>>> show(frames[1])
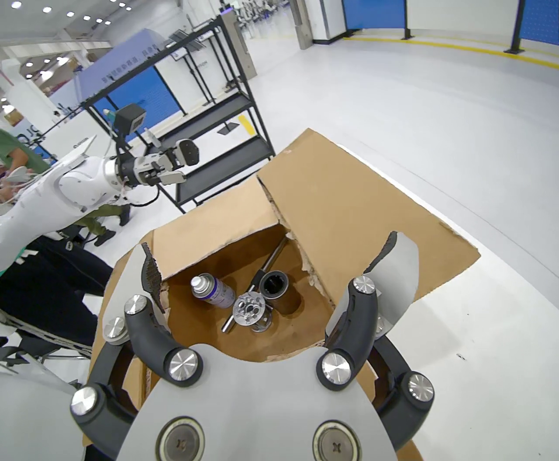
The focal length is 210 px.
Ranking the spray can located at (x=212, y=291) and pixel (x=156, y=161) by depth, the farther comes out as pixel (x=156, y=161).
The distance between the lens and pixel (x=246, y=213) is 340 millimeters.
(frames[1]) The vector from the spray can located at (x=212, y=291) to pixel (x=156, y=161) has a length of 280 millimeters.
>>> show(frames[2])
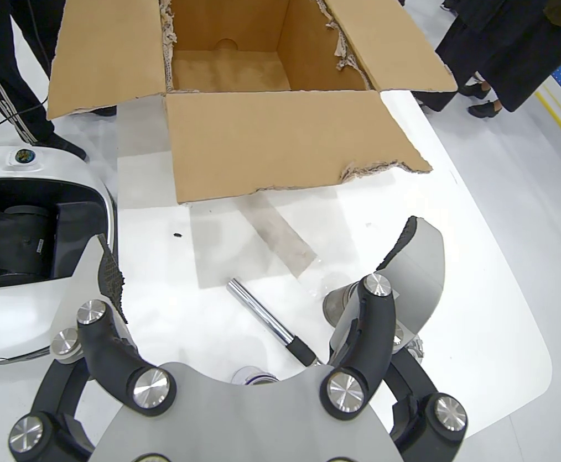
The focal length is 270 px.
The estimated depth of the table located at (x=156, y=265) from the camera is 328 millimeters.
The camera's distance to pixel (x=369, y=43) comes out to 329 millimeters.
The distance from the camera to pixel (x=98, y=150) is 1033 millimeters.
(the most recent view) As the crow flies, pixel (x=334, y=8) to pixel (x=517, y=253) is 1661 millimeters.
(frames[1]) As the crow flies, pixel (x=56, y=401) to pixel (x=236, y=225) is 476 millimeters.
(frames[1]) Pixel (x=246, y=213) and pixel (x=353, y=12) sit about 4719 millimeters from each other.
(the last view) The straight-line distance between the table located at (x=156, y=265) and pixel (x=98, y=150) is 1007 millimeters.
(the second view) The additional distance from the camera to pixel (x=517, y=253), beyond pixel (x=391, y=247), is 1014 millimeters.
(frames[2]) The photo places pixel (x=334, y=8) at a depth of 347 millimeters.
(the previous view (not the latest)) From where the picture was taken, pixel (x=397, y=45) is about 2567 millimeters away.
